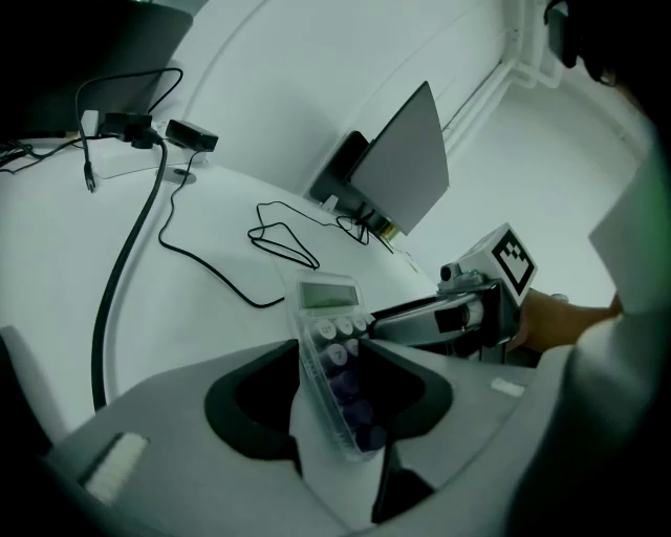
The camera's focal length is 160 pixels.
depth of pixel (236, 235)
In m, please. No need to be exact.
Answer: It's 0.17 meters away.
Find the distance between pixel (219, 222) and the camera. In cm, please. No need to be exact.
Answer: The camera is 16 centimeters from pixel (219, 222).
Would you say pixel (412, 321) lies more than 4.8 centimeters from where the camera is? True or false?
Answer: true
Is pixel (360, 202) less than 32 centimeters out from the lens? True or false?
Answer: false
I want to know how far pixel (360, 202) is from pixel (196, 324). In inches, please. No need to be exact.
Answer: They're about 24 inches apart.
